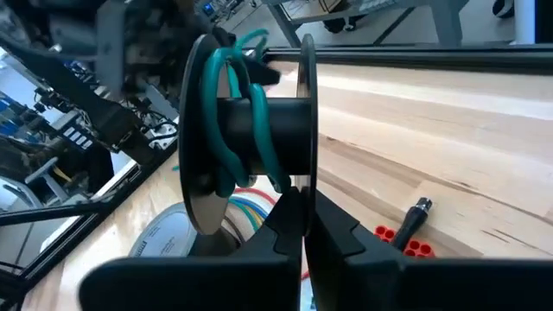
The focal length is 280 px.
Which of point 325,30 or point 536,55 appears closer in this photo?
point 536,55

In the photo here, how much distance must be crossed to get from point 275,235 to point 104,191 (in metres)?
0.76

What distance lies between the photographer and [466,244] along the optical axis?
0.673 feet

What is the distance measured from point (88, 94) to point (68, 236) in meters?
0.31

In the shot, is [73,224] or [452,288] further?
[73,224]

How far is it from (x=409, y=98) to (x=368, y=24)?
7.637 ft

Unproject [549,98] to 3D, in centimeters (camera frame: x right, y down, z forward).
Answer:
(24.1, -4.8, 24.4)

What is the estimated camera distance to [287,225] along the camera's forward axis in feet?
0.24

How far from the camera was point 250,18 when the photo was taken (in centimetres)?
464.2

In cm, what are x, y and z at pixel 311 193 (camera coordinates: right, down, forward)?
(1.1, 1.2, 8.4)

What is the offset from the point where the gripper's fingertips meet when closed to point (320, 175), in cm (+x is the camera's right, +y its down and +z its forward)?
(4.3, 0.9, 22.7)

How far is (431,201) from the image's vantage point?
0.23 m

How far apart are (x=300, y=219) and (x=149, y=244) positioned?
0.949 feet

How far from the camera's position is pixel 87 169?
7.070 feet

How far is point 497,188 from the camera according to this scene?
0.717 ft

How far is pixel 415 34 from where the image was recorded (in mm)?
1875

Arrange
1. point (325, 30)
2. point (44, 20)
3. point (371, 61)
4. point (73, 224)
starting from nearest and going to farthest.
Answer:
point (44, 20) → point (371, 61) → point (73, 224) → point (325, 30)

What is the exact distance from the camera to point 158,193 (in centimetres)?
54.0

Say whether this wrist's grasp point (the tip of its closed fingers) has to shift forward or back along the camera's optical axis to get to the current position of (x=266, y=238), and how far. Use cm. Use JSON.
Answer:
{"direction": "back", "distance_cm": 4.3}

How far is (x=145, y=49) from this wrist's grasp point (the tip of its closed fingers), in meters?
0.16

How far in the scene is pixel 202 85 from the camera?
0.308ft

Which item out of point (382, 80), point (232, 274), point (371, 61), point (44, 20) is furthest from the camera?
point (371, 61)

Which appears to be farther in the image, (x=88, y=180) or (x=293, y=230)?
(x=88, y=180)

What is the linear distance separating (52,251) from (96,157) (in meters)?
1.78

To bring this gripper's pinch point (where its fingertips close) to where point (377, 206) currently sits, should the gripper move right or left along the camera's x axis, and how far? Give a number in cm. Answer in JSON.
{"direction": "right", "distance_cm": 8.6}

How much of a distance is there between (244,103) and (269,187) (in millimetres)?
274

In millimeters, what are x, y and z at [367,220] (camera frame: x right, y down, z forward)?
(87, 63, 262)
